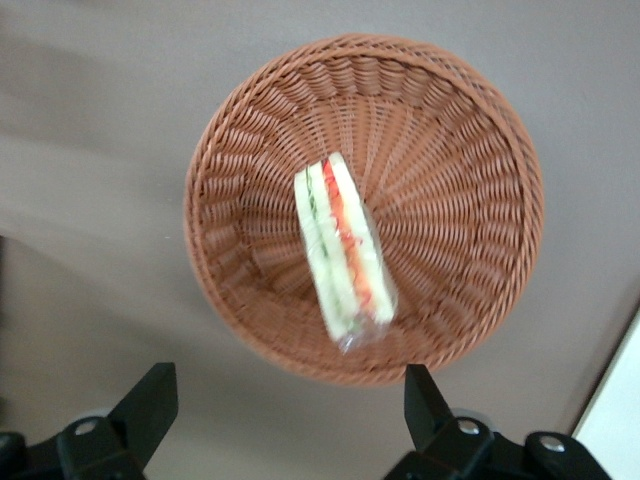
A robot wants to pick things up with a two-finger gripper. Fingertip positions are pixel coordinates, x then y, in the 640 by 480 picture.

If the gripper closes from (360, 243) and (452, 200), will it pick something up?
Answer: No

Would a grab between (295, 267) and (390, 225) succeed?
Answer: Yes

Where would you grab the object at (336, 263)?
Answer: [[306, 291], [395, 252]]

